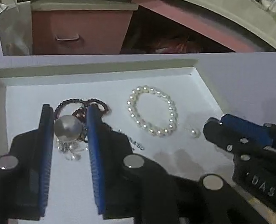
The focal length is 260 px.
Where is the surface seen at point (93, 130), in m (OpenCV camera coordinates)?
(-0.017, 0.007, 0.100)

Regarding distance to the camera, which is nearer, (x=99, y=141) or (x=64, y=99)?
(x=99, y=141)

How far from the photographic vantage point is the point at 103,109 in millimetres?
300

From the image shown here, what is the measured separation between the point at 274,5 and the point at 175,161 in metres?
0.785

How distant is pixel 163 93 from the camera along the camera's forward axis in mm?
341

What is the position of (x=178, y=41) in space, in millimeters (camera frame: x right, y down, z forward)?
(170, -273, 1023)

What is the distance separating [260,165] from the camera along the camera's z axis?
0.158 m

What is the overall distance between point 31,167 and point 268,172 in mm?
139

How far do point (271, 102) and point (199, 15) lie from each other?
1.258ft

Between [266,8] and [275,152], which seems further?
[266,8]

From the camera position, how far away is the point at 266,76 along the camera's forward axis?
1.565ft

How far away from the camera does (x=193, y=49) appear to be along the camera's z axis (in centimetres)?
100.3

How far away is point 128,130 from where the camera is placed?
295 mm

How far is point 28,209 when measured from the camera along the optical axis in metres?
0.066

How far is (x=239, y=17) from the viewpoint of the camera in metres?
0.659

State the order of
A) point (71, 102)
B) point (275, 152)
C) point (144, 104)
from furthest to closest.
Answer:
1. point (144, 104)
2. point (71, 102)
3. point (275, 152)

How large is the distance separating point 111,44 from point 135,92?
50.8 cm

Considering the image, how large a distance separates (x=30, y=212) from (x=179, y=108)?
29.2cm

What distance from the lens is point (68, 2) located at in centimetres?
60.2

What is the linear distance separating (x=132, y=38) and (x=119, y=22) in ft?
0.871

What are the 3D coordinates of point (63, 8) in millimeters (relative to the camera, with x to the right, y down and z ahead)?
(-185, -263, 603)

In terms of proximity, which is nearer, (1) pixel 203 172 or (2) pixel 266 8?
(1) pixel 203 172

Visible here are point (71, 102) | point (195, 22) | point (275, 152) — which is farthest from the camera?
point (195, 22)
